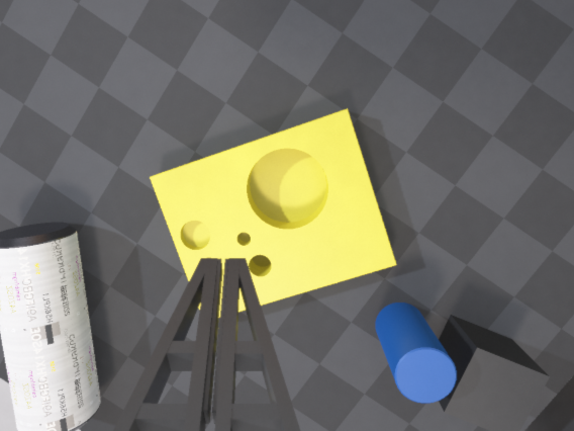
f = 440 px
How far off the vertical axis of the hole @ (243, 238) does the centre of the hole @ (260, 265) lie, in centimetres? 2.0
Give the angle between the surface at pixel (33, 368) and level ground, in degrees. 9
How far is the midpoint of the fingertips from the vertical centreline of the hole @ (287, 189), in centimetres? 1.4
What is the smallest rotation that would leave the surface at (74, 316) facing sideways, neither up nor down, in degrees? 18
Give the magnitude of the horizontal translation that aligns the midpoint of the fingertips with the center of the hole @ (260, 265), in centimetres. 5.3
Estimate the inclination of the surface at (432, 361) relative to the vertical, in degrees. 90
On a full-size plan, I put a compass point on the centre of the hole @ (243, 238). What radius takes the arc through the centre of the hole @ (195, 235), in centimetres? 3.2
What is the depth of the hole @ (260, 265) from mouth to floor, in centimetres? 2.0
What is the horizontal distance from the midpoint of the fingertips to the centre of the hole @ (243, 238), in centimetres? 3.8
